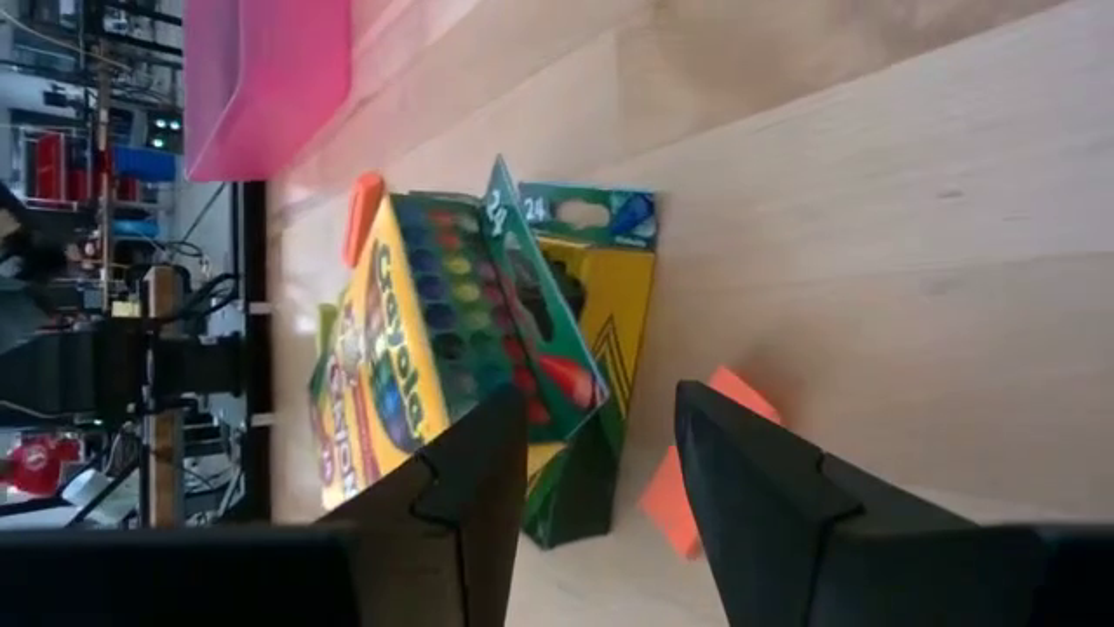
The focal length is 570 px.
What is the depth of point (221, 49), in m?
0.536
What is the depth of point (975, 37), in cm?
11.0
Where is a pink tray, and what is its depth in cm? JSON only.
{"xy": [268, 46], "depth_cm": 33.6}
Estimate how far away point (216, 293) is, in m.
0.571
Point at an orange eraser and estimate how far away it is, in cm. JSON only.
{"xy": [357, 215], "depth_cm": 33.7}
